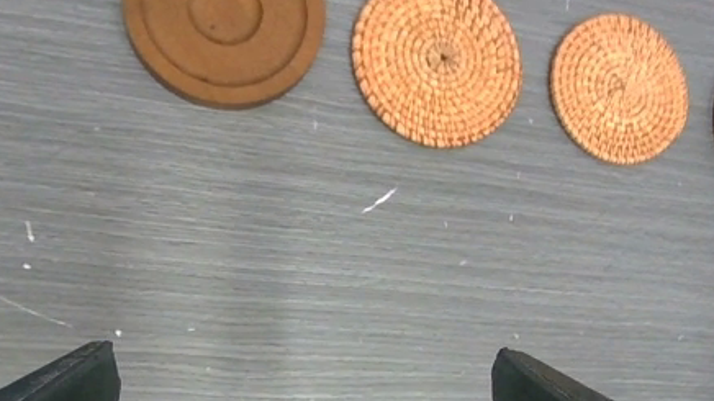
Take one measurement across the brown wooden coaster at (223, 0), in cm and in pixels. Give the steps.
Real span ≈ 10.8 cm
Opposite edges: (123, 9), (325, 9)
Apparent span = 325 - 123 = 202 px
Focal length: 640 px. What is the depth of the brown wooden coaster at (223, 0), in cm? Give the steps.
Distance from the camera = focal length · real span / apparent span = 640 · 10.8 / 202 = 34.2 cm
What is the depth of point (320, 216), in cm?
35.7
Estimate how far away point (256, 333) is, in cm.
34.3
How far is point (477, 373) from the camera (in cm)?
37.0
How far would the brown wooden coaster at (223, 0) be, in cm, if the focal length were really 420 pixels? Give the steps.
Distance from the camera = focal length · real span / apparent span = 420 · 10.8 / 202 = 22.5 cm
